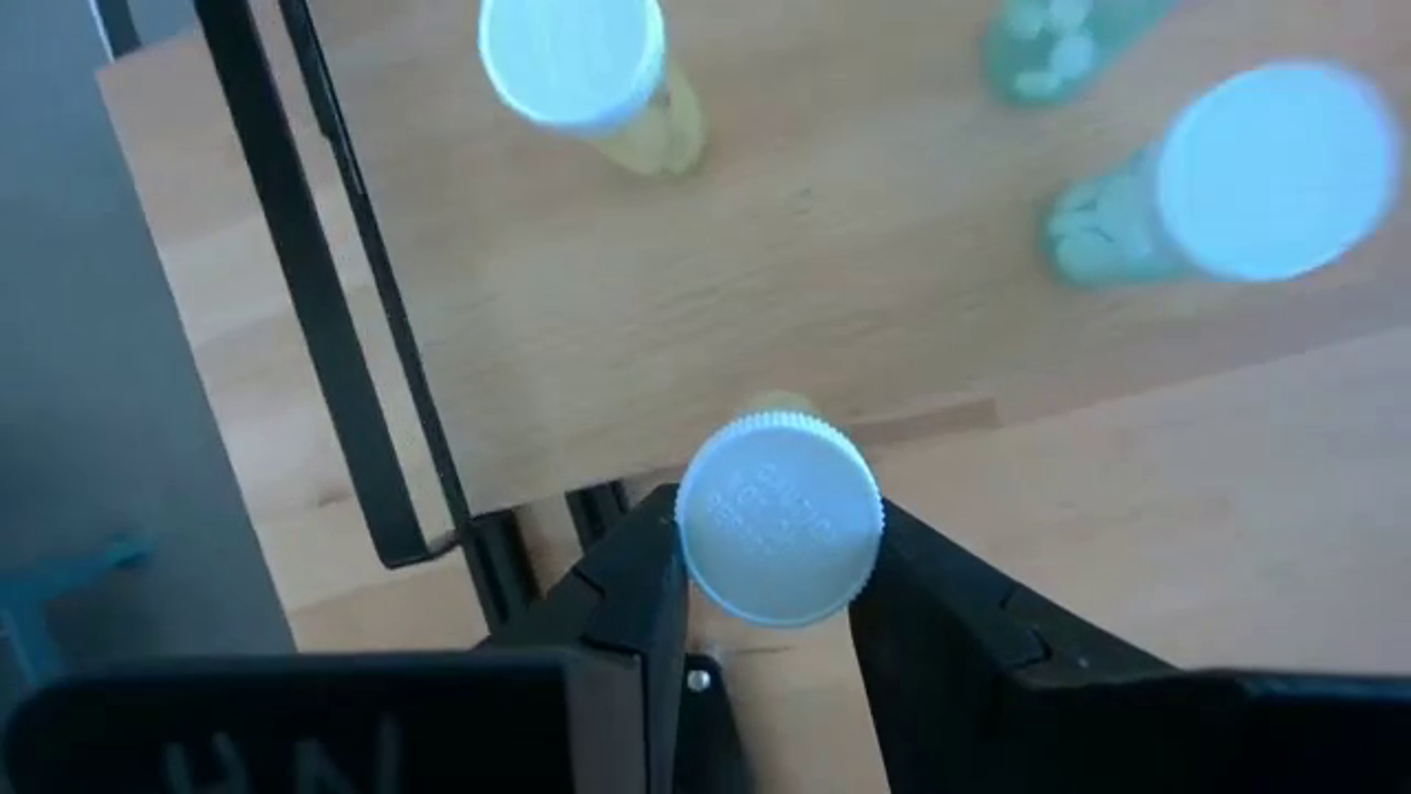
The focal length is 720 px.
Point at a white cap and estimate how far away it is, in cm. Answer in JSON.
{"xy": [777, 523], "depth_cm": 8.7}
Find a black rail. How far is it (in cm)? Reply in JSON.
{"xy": [322, 265], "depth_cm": 14.4}
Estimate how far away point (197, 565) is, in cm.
115.9
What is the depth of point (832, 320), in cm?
14.5
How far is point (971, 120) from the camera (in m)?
0.139
